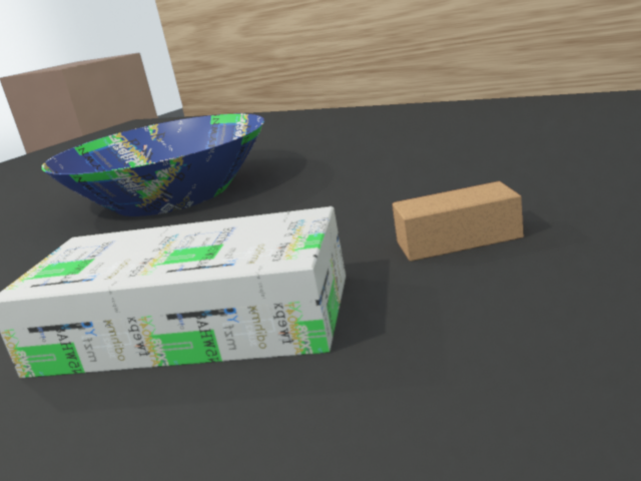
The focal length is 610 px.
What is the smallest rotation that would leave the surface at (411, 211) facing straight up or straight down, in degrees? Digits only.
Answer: 1
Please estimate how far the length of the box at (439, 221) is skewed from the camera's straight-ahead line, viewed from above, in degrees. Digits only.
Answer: 88
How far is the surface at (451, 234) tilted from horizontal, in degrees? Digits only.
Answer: 90
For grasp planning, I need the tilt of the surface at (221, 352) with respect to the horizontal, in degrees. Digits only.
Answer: 90
